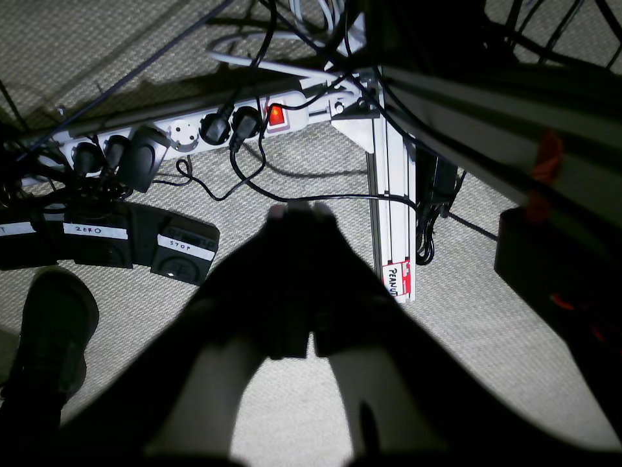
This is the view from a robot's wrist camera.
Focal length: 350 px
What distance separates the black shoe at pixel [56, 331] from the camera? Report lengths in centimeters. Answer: 53.3 cm
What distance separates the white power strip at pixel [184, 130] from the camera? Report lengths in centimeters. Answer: 41.0 cm
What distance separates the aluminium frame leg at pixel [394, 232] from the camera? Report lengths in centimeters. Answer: 54.3 cm
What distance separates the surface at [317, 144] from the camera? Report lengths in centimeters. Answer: 50.0 cm
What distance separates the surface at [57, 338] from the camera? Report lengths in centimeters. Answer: 53.4 cm
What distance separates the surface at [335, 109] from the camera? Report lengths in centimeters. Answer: 42.9 cm
